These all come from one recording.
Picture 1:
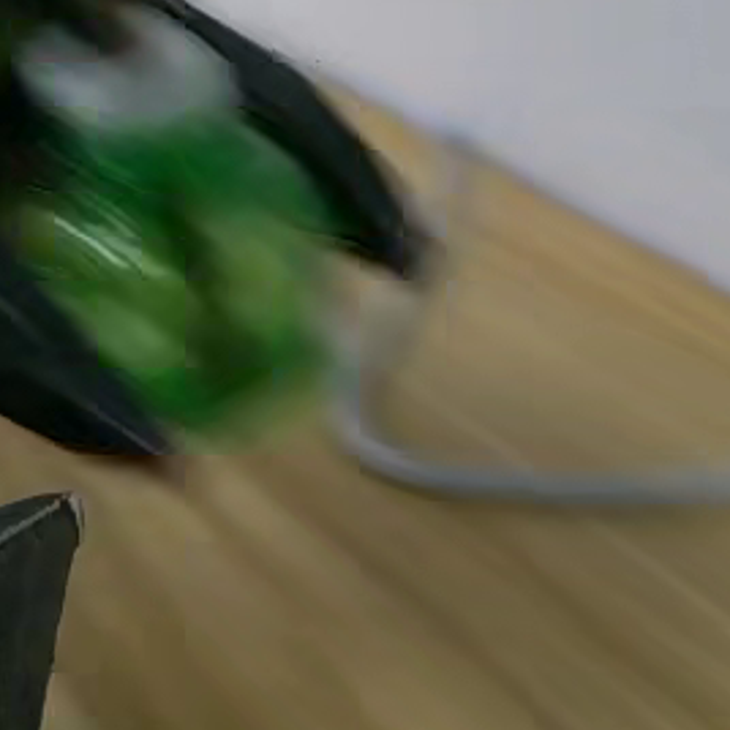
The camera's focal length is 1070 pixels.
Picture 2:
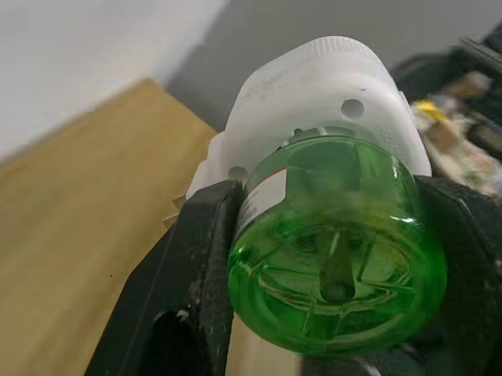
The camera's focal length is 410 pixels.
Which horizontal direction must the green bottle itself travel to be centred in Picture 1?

Right.

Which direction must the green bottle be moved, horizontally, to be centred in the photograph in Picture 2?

Left.

